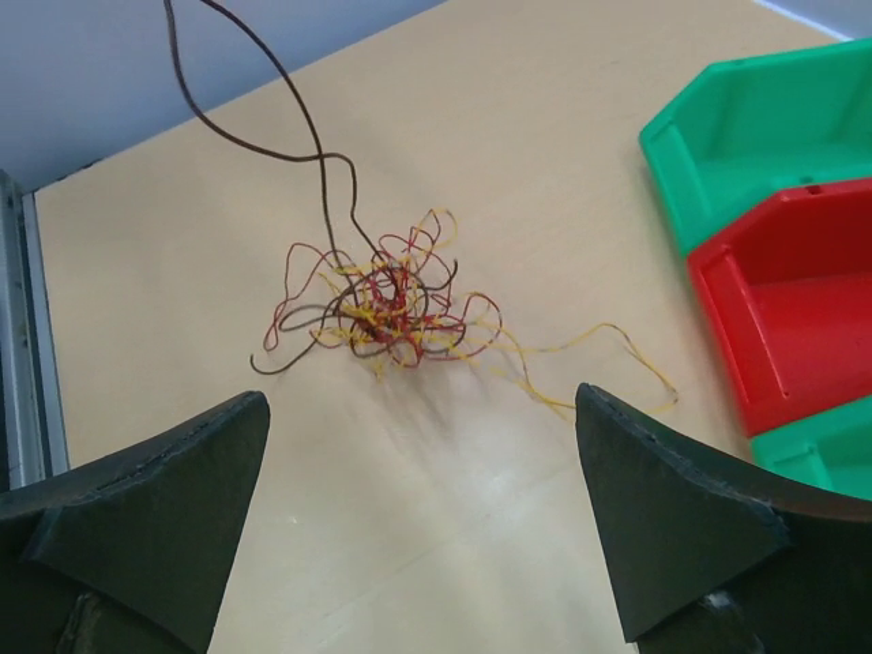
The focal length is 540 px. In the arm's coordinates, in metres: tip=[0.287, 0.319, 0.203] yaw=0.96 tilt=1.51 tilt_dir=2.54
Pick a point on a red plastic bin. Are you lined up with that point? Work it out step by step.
Red plastic bin: pixel (782, 279)
Going straight down, the gripper lands at: (475, 559)
Error right in the picture ~ 0.208 m
Error up in the picture ~ 0.155 m
Picture right, in the arm's axes = (cos(yaw), sin(yaw)) = (cos(0.96), sin(0.96)) = (0.574, 0.819)
Picture up, in the arm's axes = (-sin(yaw), cos(yaw)) = (-0.819, 0.574)
Move = error right * picture right + error up * picture up = 0.208 * (0.574, 0.819) + 0.155 * (-0.819, 0.574) = (-0.008, 0.259) m
New position = tip + move = (0.287, 0.319) + (-0.008, 0.259) = (0.279, 0.578) m
Length of the move = sqrt((-0.008)**2 + 0.259**2) = 0.259 m
Lined up (within 0.02 m)? 0.259 >= 0.02, so no
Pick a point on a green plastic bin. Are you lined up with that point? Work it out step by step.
Green plastic bin: pixel (760, 126)
Going straight down, the gripper lands at: (475, 559)
Error right in the picture ~ 0.226 m
Error up in the picture ~ 0.274 m
Picture right, in the arm's axes = (cos(yaw), sin(yaw)) = (cos(0.96), sin(0.96)) = (0.574, 0.819)
Picture up, in the arm's axes = (-sin(yaw), cos(yaw)) = (-0.819, 0.574)
Move = error right * picture right + error up * picture up = 0.226 * (0.574, 0.819) + 0.274 * (-0.819, 0.574) = (-0.095, 0.342) m
New position = tip + move = (0.287, 0.319) + (-0.095, 0.342) = (0.192, 0.661) m
Length of the move = sqrt((-0.095)**2 + 0.342**2) = 0.355 m
Lined up (within 0.02 m)? 0.355 >= 0.02, so no
